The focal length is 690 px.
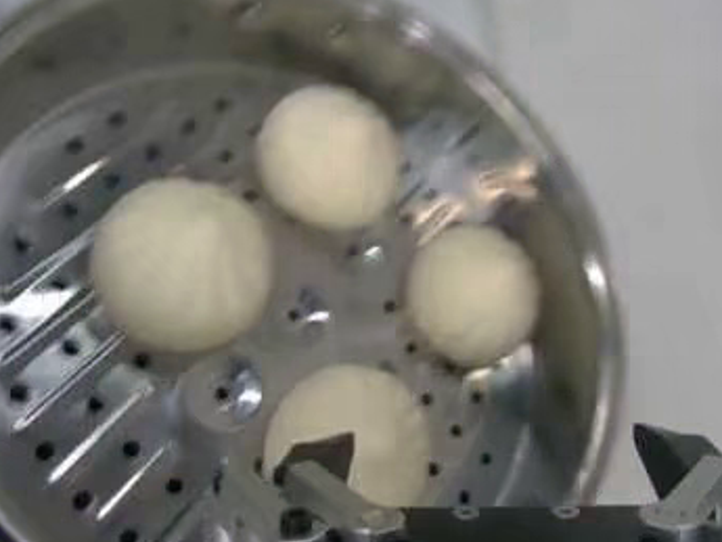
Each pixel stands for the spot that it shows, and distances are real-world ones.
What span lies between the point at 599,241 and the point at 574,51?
339mm

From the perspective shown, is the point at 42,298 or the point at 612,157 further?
the point at 612,157

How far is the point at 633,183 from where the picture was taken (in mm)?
539

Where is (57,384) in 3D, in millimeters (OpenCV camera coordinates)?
(-119, 45, 294)

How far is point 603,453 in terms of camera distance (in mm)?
294

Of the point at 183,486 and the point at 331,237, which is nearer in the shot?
the point at 183,486

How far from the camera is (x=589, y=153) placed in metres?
0.585

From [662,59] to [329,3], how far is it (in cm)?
31.1

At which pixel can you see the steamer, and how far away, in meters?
[574,319], 0.342 meters

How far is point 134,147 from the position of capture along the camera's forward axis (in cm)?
35.2

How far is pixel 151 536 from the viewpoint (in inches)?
11.08

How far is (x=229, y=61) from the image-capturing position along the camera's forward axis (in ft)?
1.273

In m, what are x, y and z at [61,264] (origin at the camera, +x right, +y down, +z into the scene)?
(-0.125, -0.002, 0.315)

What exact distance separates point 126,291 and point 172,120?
4.47 inches

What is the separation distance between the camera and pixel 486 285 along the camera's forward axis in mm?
339

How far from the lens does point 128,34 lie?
0.333 m

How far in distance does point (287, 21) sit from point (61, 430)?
0.220 metres

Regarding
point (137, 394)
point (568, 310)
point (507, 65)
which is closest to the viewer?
point (137, 394)
